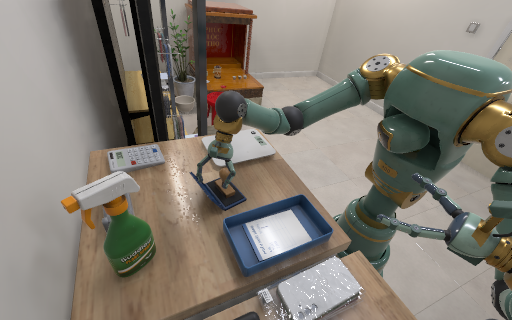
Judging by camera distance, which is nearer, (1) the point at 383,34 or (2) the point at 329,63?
(1) the point at 383,34

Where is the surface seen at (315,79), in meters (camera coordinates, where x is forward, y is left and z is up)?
(4.277, -1.075, 1.455)

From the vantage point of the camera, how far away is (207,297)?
445 millimetres

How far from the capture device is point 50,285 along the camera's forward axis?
0.360m

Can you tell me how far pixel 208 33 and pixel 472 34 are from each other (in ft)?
9.673

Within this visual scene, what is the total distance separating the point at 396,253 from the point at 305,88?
9.497 feet

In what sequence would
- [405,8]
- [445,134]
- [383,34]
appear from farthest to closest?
[383,34], [405,8], [445,134]

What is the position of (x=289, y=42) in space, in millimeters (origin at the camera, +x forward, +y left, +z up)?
(3826, -542, 1899)

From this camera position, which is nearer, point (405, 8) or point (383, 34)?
point (405, 8)

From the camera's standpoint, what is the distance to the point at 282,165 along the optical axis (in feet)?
2.578

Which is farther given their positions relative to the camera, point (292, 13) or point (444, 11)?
point (292, 13)

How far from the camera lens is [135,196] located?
2.013 feet

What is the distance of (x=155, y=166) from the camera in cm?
71.2

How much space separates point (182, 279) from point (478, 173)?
10.408 ft

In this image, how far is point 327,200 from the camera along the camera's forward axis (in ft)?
6.247

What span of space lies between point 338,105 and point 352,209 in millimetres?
371

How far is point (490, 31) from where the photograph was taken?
7.230 feet

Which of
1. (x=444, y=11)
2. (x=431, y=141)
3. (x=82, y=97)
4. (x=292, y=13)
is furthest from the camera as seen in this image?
(x=292, y=13)

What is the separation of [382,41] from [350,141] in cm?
158.3

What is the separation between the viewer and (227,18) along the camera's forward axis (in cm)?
269.1

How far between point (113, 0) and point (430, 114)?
336.0cm

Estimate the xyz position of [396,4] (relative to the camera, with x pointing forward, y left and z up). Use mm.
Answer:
(2919, -1733, 1918)

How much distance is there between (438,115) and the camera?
0.478 m
